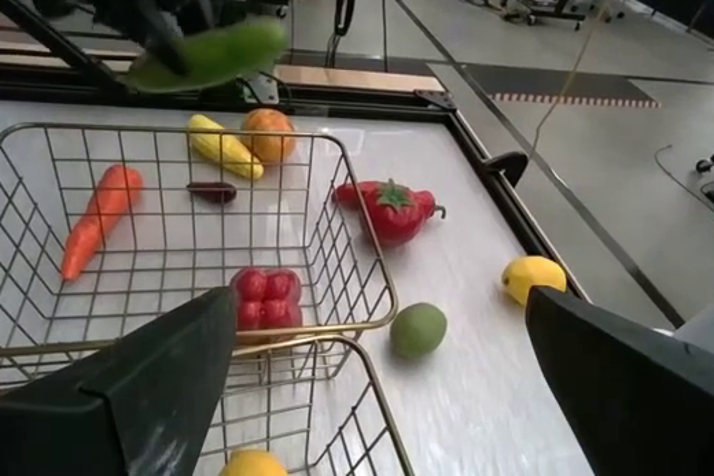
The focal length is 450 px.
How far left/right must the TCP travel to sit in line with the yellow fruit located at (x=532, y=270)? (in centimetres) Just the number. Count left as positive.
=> -18.3
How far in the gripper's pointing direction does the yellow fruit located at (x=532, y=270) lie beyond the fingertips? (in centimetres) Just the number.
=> 31.6
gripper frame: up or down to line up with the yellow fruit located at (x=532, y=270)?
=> down
